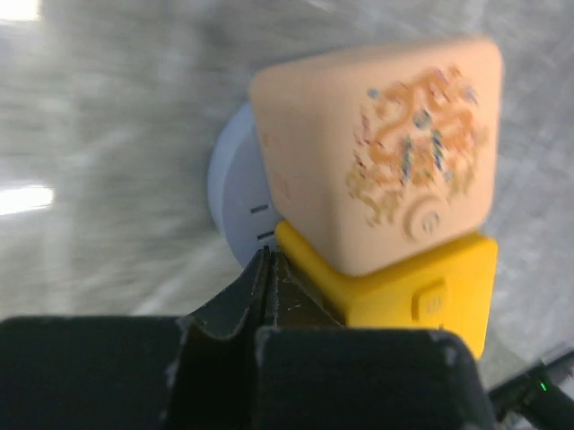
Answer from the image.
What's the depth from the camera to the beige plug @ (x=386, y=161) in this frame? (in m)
About 0.087m.

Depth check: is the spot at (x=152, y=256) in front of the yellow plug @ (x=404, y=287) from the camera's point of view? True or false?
False.

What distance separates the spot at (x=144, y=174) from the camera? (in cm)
About 14.9cm.

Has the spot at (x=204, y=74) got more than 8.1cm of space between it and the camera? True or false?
True.

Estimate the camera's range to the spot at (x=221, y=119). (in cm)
About 15.2cm.

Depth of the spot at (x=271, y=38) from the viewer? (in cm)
About 14.7cm.

